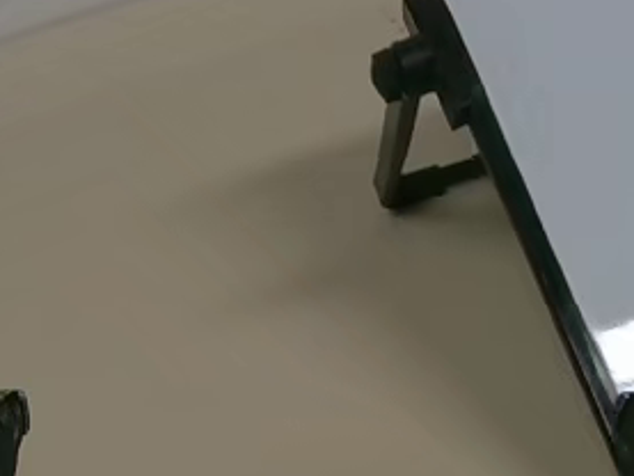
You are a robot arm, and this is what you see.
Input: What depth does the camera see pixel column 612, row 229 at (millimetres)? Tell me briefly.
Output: From where the picture was taken, pixel column 612, row 229 is about 205 millimetres away.
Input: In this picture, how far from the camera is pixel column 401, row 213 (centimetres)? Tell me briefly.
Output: The estimated depth of pixel column 401, row 213 from the camera is 32.3 centimetres.
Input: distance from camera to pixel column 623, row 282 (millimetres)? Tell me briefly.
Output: Measured from the camera, pixel column 623, row 282 is 200 millimetres away.
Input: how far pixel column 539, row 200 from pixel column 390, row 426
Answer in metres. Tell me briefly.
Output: Between pixel column 539, row 200 and pixel column 390, row 426, the distance is 0.073 metres.
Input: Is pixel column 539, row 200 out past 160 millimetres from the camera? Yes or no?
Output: Yes
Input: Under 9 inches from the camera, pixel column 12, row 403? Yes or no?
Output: Yes
